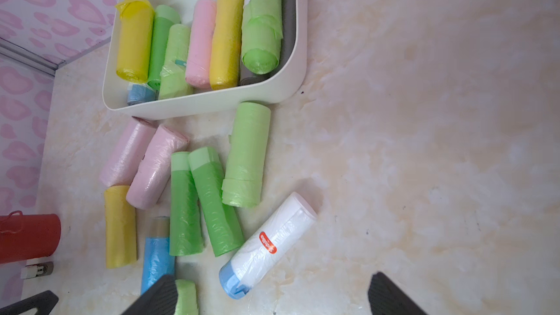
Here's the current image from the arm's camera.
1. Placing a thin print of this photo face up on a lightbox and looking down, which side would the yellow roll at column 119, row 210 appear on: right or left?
left
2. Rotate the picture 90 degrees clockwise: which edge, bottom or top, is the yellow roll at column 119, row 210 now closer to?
top
